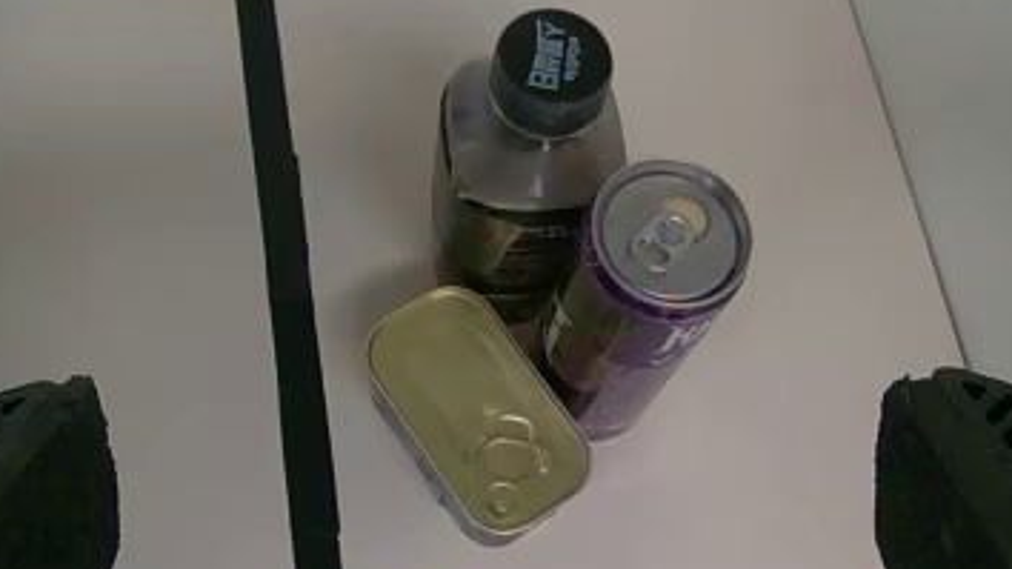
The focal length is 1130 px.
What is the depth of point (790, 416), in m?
0.52
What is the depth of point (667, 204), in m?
0.37
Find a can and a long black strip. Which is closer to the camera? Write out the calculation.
Can: pixel (667, 235), depth ≈ 36.8 cm
Long black strip: pixel (267, 98), depth ≈ 53.0 cm
Depths: 36.8 < 53.0
Closer: can
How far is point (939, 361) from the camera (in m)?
0.54
